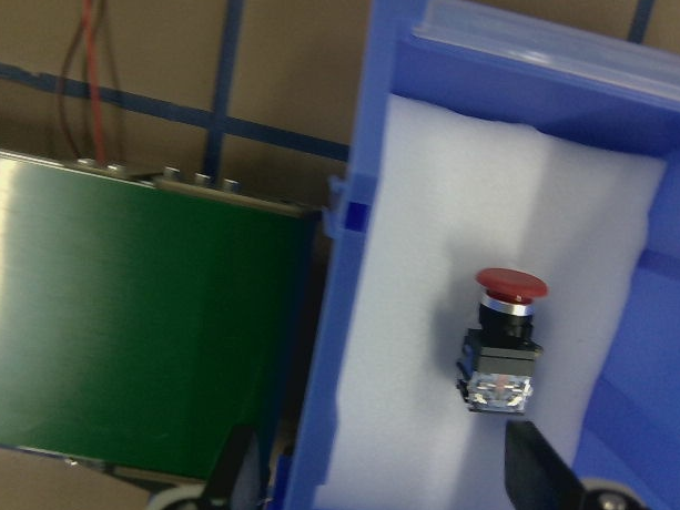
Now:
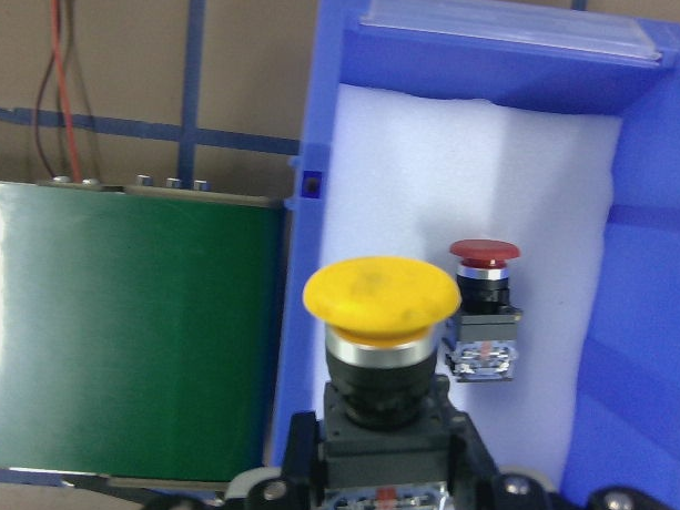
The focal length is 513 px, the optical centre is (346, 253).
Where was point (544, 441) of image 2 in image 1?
hidden
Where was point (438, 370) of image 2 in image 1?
[452, 394]
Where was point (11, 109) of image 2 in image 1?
[36, 73]
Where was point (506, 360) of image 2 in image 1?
[520, 395]
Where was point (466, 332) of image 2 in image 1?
[484, 363]
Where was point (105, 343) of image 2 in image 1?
[116, 336]
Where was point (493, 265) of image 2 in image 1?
[519, 300]
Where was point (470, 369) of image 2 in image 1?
[483, 399]
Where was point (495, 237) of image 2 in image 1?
[522, 269]
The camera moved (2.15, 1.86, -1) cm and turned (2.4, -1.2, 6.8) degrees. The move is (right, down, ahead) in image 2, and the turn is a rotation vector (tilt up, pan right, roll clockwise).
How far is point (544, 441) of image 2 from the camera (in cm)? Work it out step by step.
Match in image 1: hidden, so can't triangulate
Depth by eye ≈ 34.2 cm
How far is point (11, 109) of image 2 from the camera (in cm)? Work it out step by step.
Match in image 1: (36, 73)
Lens distortion: small
With the camera's turn undone = (36, 73) rotated by (-2.4, 1.2, -6.8) degrees = (37, 135)
Disparity in x = 37 - 11 = 26 px
Pixels from centre = 37 - 346 = -309 px
Depth = (focal length × move right - pixels from centre × move ahead) / disparity = (513 × 2.15 - (-309) × (-1)) / 26 = (1102.95 - 309) / 26 = 793.95 / 26 = 30.5 cm
